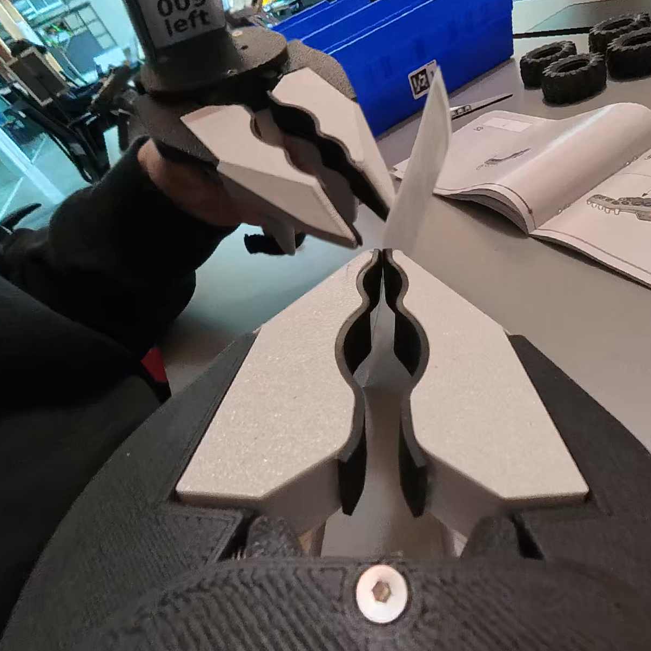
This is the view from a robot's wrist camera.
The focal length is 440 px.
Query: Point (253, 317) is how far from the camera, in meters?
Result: 0.338 m
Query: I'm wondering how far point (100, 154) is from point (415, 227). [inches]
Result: 128.7 in
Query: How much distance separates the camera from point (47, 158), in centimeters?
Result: 500.3 cm
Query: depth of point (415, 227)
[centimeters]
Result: 15.2 cm
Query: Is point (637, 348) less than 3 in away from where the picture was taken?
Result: no
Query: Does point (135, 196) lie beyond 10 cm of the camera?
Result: yes
